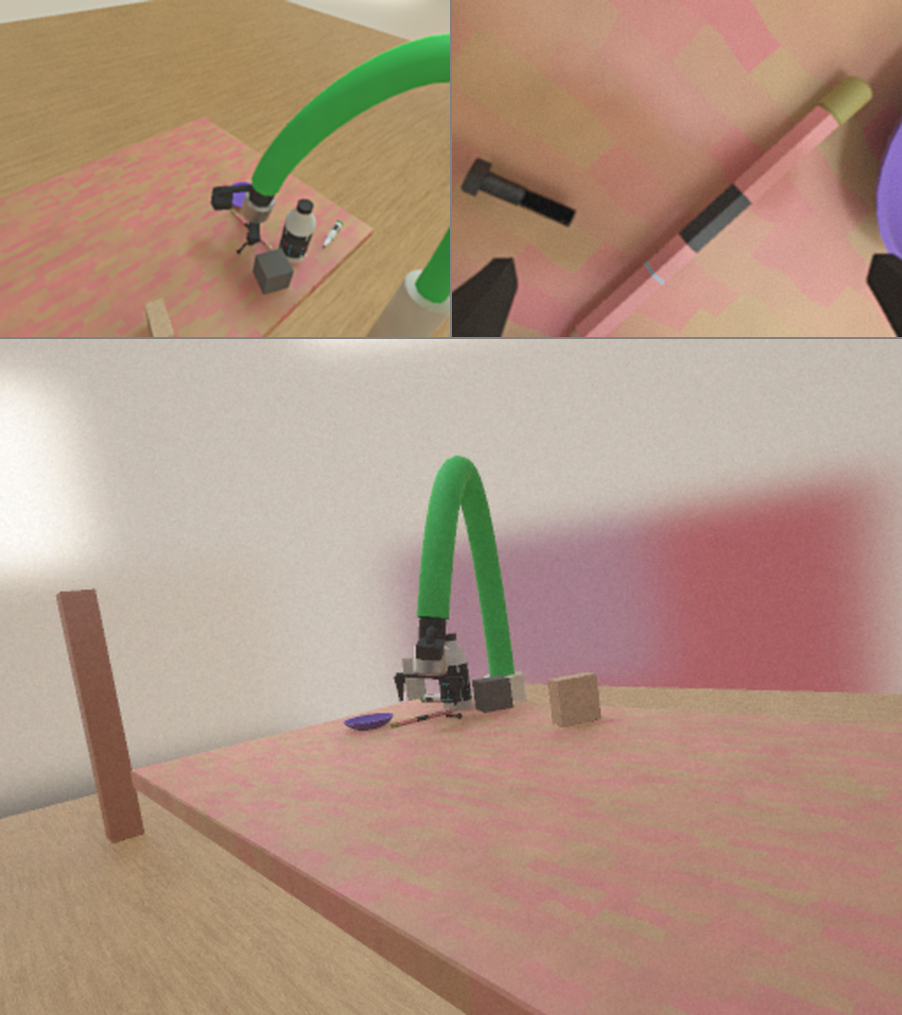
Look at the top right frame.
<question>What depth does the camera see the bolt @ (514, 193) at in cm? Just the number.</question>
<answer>10.4</answer>
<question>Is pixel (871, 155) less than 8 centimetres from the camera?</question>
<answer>no</answer>
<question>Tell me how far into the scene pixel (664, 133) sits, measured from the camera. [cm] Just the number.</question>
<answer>11.7</answer>
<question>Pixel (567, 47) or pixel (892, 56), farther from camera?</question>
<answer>pixel (892, 56)</answer>
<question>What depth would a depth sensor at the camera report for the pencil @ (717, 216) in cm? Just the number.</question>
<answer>12.0</answer>
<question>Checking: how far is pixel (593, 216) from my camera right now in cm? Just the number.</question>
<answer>12.0</answer>
